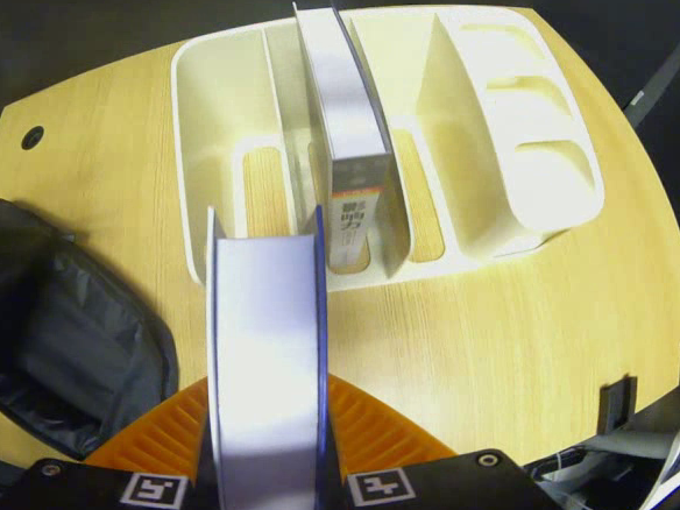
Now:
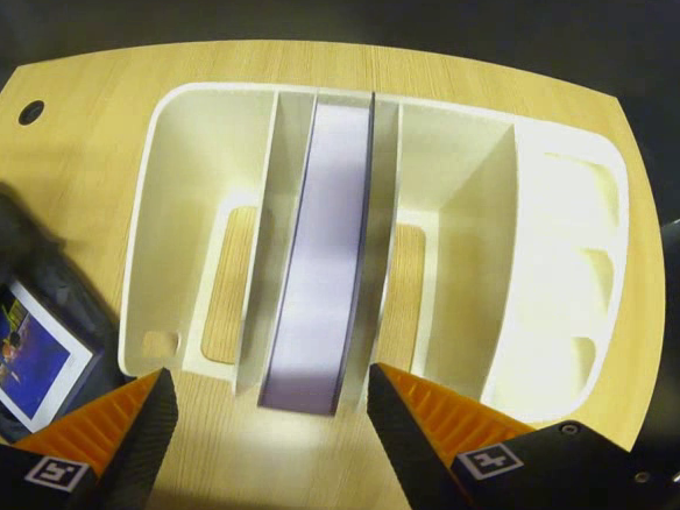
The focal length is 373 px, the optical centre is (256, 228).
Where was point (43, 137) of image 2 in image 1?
[50, 154]
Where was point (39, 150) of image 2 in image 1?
[48, 165]
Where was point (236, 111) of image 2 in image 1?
[234, 50]
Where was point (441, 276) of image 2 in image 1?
[438, 162]
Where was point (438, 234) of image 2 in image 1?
[422, 133]
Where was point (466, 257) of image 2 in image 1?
[450, 141]
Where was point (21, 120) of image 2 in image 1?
[24, 146]
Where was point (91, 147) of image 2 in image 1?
[98, 150]
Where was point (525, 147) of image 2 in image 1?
[452, 27]
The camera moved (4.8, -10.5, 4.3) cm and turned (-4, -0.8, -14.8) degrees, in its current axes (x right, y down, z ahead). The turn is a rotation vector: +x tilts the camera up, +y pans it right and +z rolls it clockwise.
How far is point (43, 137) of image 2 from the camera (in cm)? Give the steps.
In image 1: (50, 154)
Lens distortion: too large to triangulate
Estimated depth ≈ 50.5 cm
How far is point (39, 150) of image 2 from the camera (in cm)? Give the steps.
In image 1: (48, 165)
Lens distortion: too large to triangulate
Estimated depth ≈ 49.8 cm
